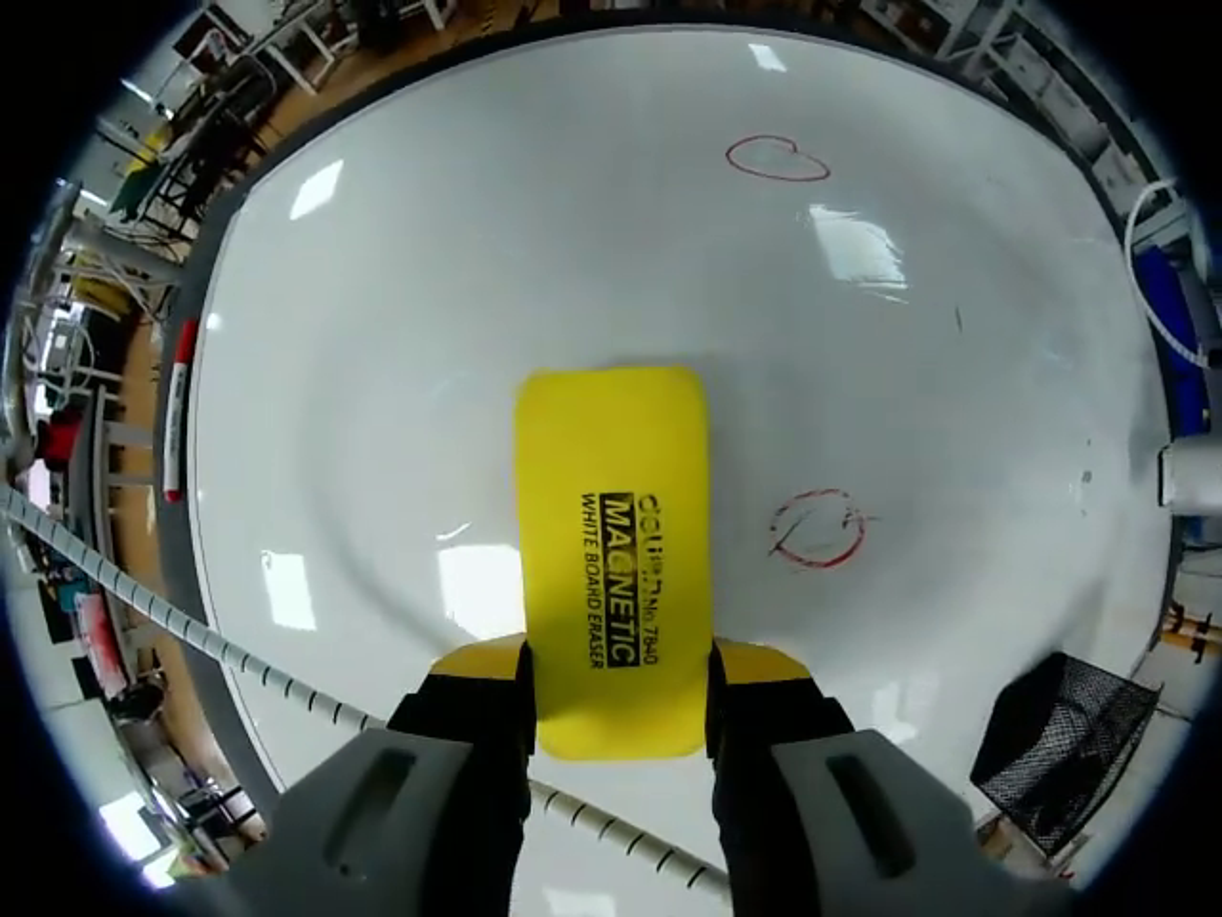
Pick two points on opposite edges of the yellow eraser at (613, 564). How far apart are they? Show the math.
True size ≈ 4.3 cm
Endpoints: (523, 568), (708, 560)
Apparent size = √((708 − 523)² + (568 − 560)²) = 185 px
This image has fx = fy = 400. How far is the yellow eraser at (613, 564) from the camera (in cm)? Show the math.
Depth = focal length × true size / apparent size = 400 × 4.3 / 185 = 9.3 cm
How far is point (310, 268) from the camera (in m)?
0.148
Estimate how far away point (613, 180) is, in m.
0.135
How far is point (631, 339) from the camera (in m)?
0.132
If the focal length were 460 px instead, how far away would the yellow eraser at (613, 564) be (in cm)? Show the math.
Depth = focal length × true size / apparent size = 460 × 4.3 / 185 = 10.7 cm
